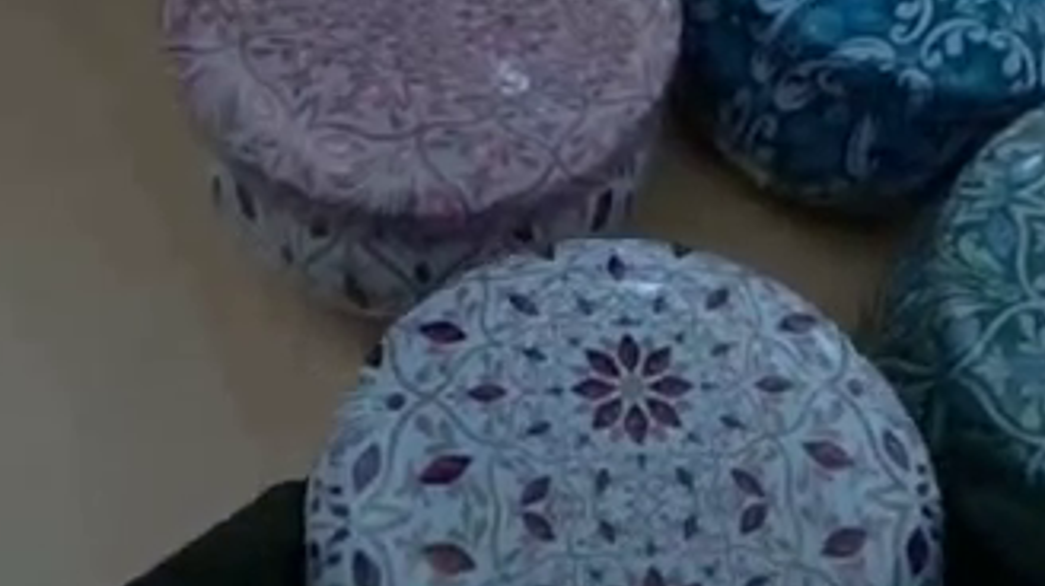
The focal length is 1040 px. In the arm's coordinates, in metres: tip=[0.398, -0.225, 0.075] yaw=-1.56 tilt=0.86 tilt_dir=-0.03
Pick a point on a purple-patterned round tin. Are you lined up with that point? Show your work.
Purple-patterned round tin: pixel (626, 507)
Going straight down, the gripper lands at: (621, 536)
Gap right in the picture ~ -0.002 m
Gap up in the picture ~ -0.005 m, after correcting for the viewing angle (in raw pixels, the point is above the landing spot)
Picture right, in the arm's axes = (cos(yaw), sin(yaw)) = (cos(-1.56), sin(-1.56)) = (0.011, -1.000)
Picture up, in the arm's axes = (-sin(yaw), cos(yaw)) = (1.000, 0.011)
Move = gap right * picture right + gap up * picture up = -0.002 * (0.011, -1.000) + (-0.005) * (1.000, 0.011) = (-0.005, 0.002) m
New position = tip + move = (0.398, -0.225) + (-0.005, 0.002) = (0.393, -0.223) m
Distance to move = sqrt((-0.005)**2 + 0.002**2) = 0.005 m
Lined up (within 0.02 m)? 0.005 < 0.02, so yes
